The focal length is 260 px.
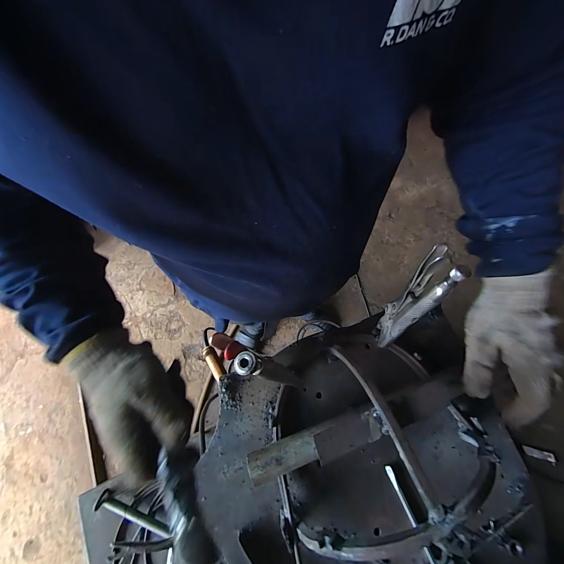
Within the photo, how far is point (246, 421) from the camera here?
34.1 cm

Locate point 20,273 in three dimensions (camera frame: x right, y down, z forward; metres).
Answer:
(-0.237, -0.008, 0.239)

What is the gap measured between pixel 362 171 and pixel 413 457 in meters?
0.26

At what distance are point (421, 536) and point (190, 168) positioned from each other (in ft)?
1.12

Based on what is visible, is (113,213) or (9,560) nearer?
(113,213)

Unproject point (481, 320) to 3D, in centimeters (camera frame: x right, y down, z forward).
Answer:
(21.5, 4.2, 28.5)

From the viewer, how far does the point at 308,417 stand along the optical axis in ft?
1.14

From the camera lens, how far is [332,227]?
0.24 metres

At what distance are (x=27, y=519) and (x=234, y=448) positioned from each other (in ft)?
4.26

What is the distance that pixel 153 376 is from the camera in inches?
9.57

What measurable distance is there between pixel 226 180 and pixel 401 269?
1306 mm

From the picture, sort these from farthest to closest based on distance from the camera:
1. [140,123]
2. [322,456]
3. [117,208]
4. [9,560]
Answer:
[9,560], [322,456], [117,208], [140,123]

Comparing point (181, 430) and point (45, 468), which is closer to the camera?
point (181, 430)

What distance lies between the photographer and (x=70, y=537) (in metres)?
0.97

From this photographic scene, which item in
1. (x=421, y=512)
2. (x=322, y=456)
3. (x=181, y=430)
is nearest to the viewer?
(x=181, y=430)

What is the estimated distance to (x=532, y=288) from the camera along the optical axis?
0.27 m

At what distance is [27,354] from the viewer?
3.829ft

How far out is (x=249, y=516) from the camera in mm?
313

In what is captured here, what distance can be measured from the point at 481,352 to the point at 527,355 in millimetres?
36

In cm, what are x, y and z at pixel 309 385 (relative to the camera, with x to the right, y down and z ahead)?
(3.8, 14.1, 36.0)

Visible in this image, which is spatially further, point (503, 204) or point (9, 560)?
point (9, 560)

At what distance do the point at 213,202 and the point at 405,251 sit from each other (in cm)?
135.8

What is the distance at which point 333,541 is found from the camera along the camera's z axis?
0.785ft
